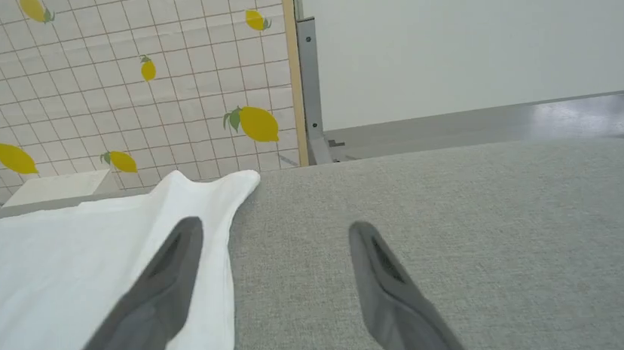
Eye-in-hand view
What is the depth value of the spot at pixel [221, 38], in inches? Estimated at 28.2 inches.
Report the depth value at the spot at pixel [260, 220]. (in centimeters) 26.5 centimeters from the camera.
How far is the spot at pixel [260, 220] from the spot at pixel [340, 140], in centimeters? Roughly 80.6 centimeters.
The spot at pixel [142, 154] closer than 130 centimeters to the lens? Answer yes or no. yes
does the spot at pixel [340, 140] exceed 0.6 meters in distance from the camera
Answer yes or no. yes
